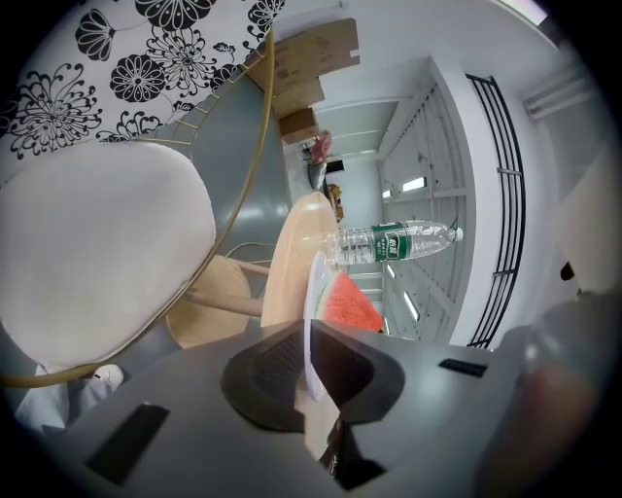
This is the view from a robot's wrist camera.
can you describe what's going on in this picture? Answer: it's a sideways fisheye view of a big indoor room, with a gripper reaching toward a slice of watermelon on a white plate. the plate is on a wooden table next to a clear bottle with a green label. there's also a white seat with a gold-colored frame, a black and white floral pattern, and some cardboard boxes further back.
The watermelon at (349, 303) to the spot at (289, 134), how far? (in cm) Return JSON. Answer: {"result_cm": 304.9}
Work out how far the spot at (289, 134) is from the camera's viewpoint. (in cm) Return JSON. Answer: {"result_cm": 227.5}
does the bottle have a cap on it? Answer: yes, a white one
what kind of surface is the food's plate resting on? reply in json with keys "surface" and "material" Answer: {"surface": "table", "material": "light wood"}
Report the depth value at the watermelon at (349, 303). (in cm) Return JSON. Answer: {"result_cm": 12.9}
